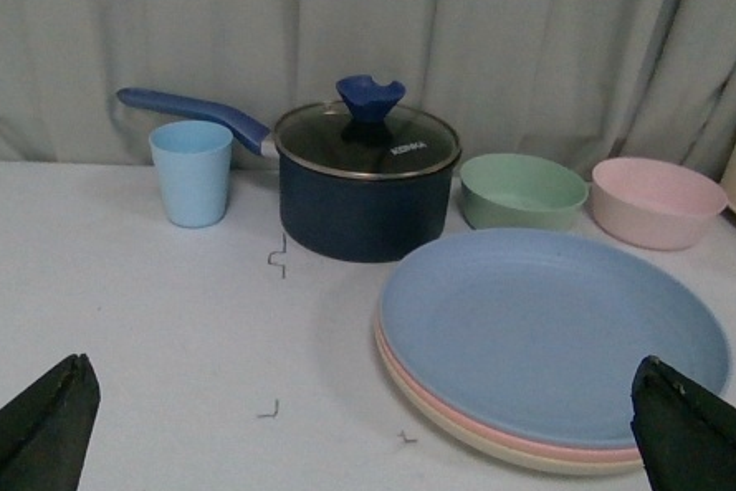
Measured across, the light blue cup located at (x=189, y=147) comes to 63 mm.
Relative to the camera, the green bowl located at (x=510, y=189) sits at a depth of 679 mm.
